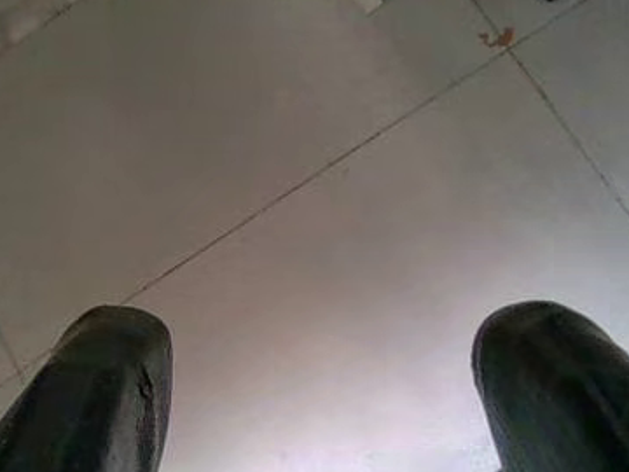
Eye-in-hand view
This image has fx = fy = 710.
* **point [303, 340] depth (from camera):** 26 inches
* **distance from camera to point [16, 340]:** 28 inches
* **nearer the camera, point [579, 347] or point [294, 235]:** Point [579, 347]
* **depth at point [607, 161]:** 25 inches
* **viewer distance to point [465, 123]:** 26 inches
* **lens-to-point [18, 310] distance:** 29 inches
